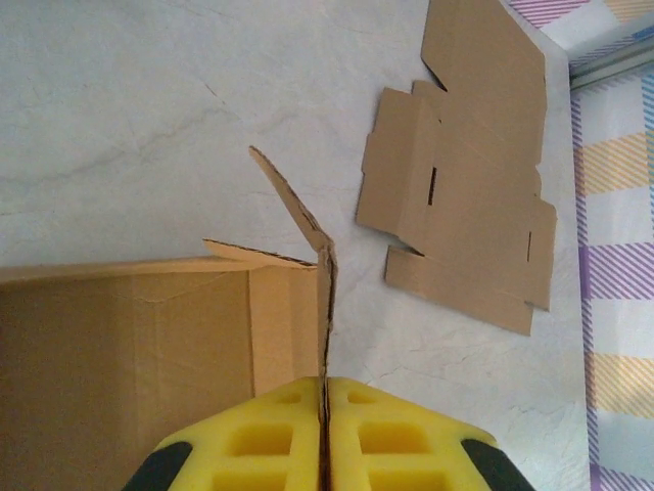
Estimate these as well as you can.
[request] is the camera less than 100 centimetres away from the spot at (458,115)
[reply] yes
[request] Tell me the distance from the camera to the spot at (167,94).
[reply] 25.3 centimetres
[request] distance camera the spot at (64,384)
[reply] 20.5 centimetres
